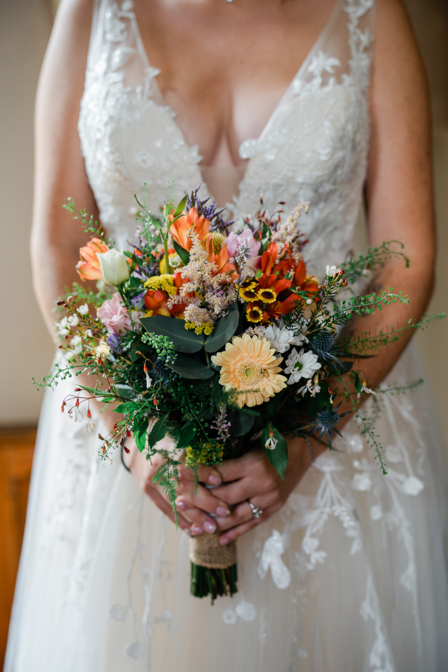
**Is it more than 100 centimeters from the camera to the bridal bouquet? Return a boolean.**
false

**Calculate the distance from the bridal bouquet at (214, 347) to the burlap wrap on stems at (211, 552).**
approx 28.4 centimeters

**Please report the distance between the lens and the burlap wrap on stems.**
Looks like 68.4 centimeters.

